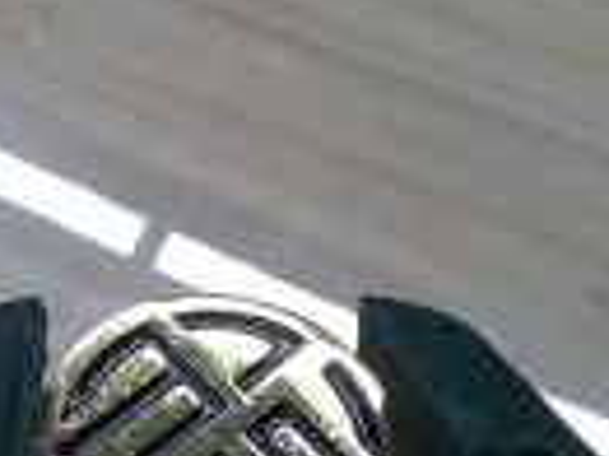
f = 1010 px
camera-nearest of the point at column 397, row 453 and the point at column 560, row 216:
The point at column 397, row 453.
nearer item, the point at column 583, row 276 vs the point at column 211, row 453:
The point at column 211, row 453.
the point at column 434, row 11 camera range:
30.0 cm.
